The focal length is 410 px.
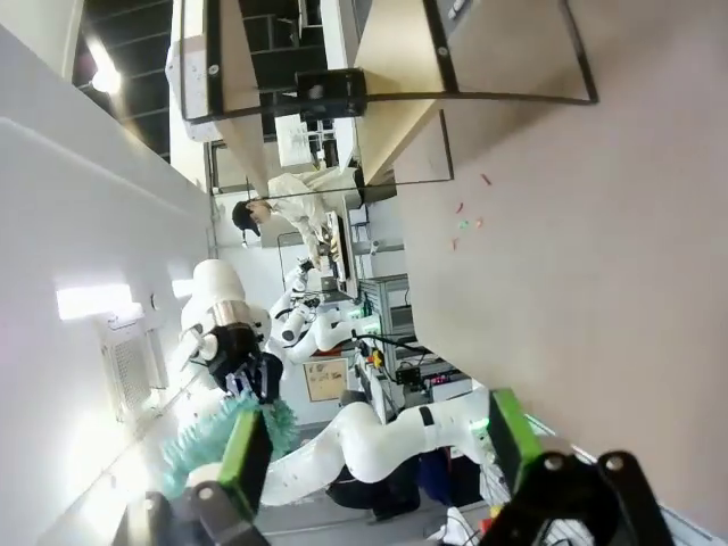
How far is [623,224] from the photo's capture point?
0.33m

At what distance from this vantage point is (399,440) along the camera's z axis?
0.83 meters

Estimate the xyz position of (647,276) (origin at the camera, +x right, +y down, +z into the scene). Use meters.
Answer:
(0.261, -0.007, 0.307)

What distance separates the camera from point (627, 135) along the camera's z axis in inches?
11.64

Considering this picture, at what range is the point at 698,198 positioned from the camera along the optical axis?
0.753ft

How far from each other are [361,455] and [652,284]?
667 mm

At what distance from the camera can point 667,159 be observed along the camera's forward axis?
0.835 feet

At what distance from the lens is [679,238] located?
10.19 inches

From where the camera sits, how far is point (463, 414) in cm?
86.6

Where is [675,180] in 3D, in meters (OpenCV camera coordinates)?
(0.252, -0.083, 0.250)

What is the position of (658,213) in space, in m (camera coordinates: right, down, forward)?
(0.255, -0.061, 0.281)

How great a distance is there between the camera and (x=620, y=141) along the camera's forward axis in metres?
0.31

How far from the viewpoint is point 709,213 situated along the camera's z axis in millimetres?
221
